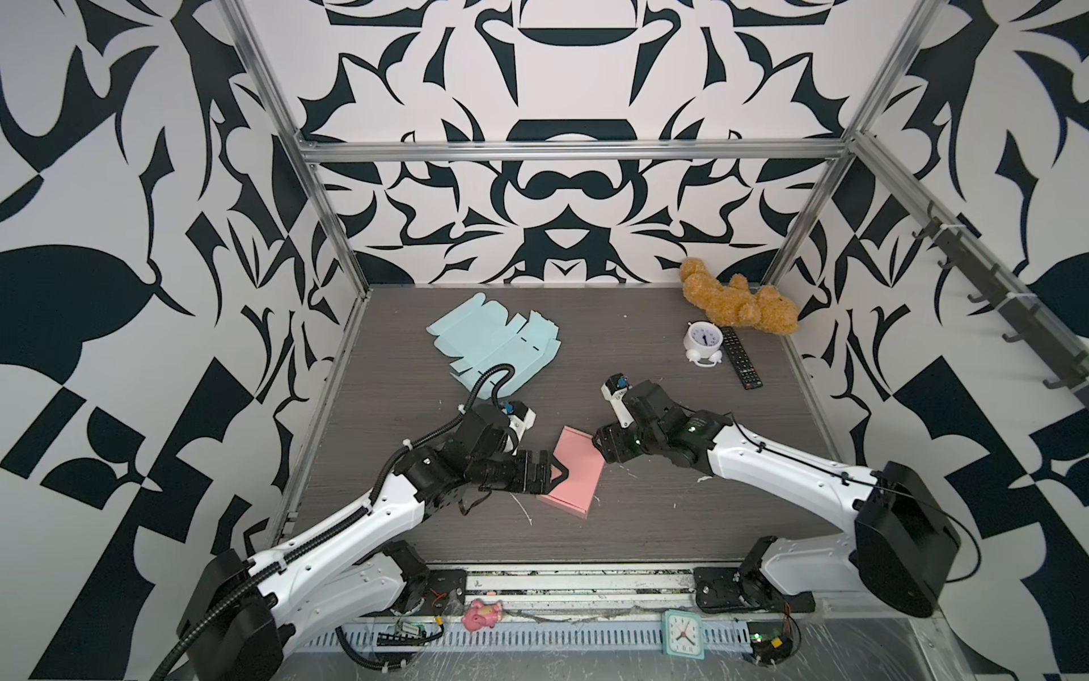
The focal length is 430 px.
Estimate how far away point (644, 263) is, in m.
1.250
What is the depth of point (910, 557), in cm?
42.1
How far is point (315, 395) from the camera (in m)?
1.056
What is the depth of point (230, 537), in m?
0.761
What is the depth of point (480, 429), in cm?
59.4
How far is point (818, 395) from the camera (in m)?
1.078
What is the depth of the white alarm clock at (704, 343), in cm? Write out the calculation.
Real size ≈ 12.4 cm
Endpoints: (704, 320), (704, 366)
Size in the image = 366 - 320 = 46 px
Distance = focal length · real size / size in the image = 430 · 12.4 / 46 = 115.9 cm
